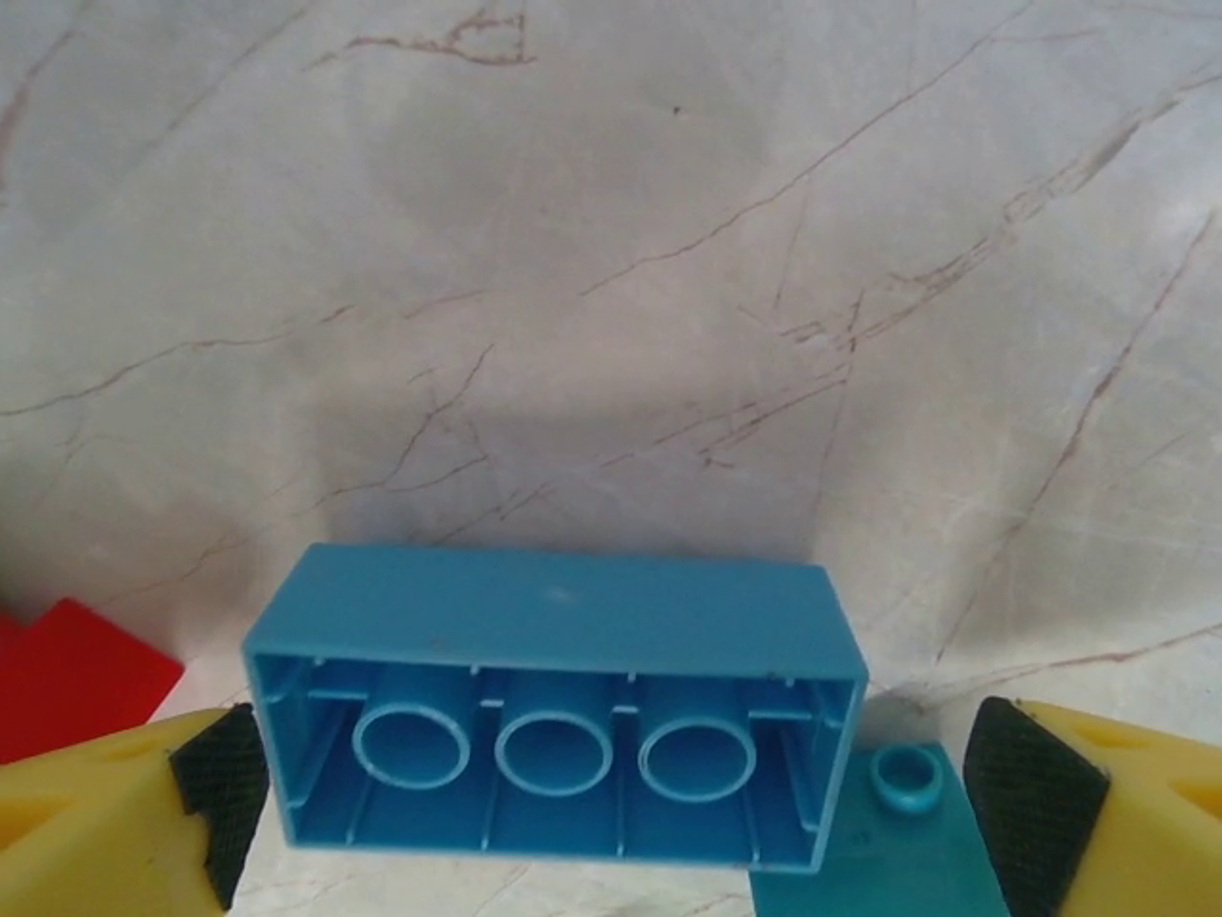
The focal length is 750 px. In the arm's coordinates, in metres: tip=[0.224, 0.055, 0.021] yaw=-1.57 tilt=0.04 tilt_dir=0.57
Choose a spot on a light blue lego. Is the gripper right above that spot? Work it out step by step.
Light blue lego: at (554, 717)
Going straight down, the gripper lands at: (614, 744)
Error right in the image ≈ -0.006 m
Error up in the image ≈ 0.014 m
Image right, in the arm's axes = (cos(yaw), sin(yaw)) = (cos(-1.57), sin(-1.57)) = (0.001, -1.000)
Image up, in the arm's axes = (-sin(yaw), cos(yaw)) = (1.000, 0.001)
Move = error right × image right + error up × image up = -0.006 × (0.001, -1.000) + 0.014 × (1.000, 0.001) = (0.014, 0.006) m
Target = tip + move = (0.224, 0.055) + (0.014, 0.006) = (0.238, 0.061) m
Distance to move = √(0.014² + 0.006²) = 0.015 m
Lined up (within 0.02 m)? 0.015 < 0.02, so yes
